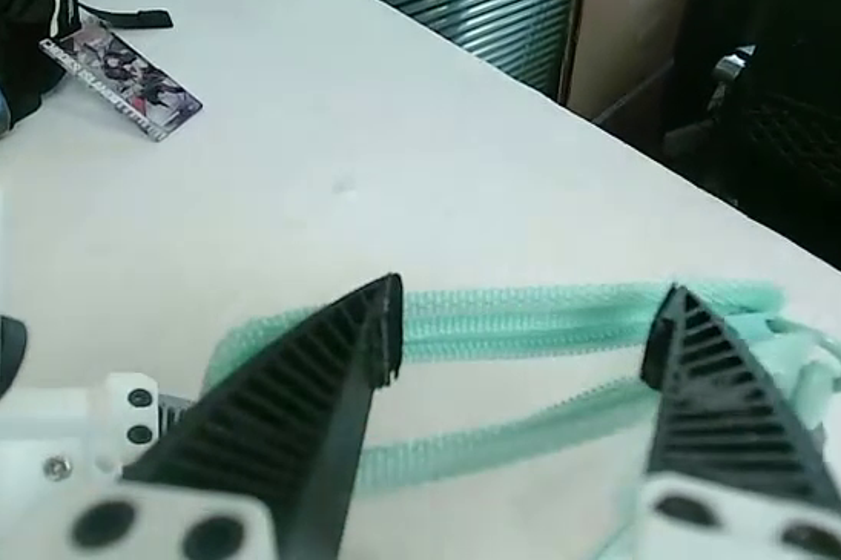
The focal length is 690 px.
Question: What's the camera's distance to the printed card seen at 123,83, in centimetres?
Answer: Roughly 46.8 centimetres from the viewpoint.

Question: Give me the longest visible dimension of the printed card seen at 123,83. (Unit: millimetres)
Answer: Looks like 95 millimetres.

